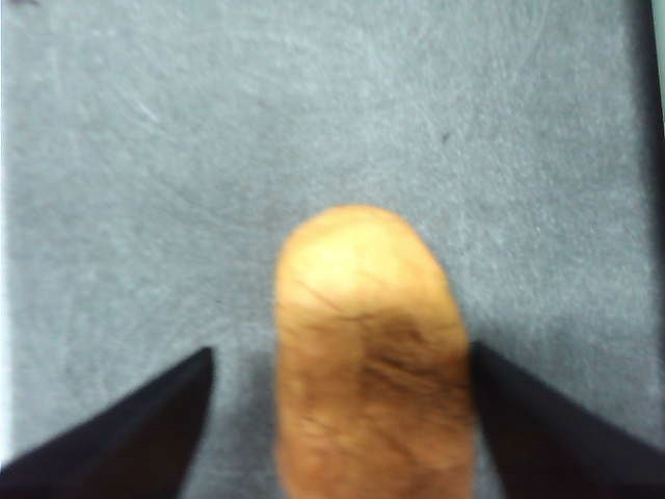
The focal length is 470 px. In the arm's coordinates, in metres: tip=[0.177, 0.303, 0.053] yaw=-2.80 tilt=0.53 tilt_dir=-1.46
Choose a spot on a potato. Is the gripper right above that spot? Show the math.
Potato: at (368, 353)
Going straight down, the gripper lands at: (344, 360)
Gap right in the picture ≈ 0.004 m
Gap up in the picture ≈ 0.003 m
Picture right, in the arm's axes = (cos(yaw), sin(yaw)) = (cos(-2.80), sin(-2.80)) = (-0.942, -0.335)
Picture up, in the arm's axes = (-sin(yaw), cos(yaw)) = (0.335, -0.942)
Move = gap right · picture right + gap up · picture up = 0.004 · (-0.942, -0.335) + 0.003 · (0.335, -0.942) = (-0.003, -0.004) m
Goal = tip + move = (0.177, 0.303) + (-0.003, -0.004) = (0.174, 0.299) m
Length of the move = √((-0.003)² + (-0.004)²) = 0.005 m
Lined up (within 0.02 m)? 0.005 < 0.02, so yes
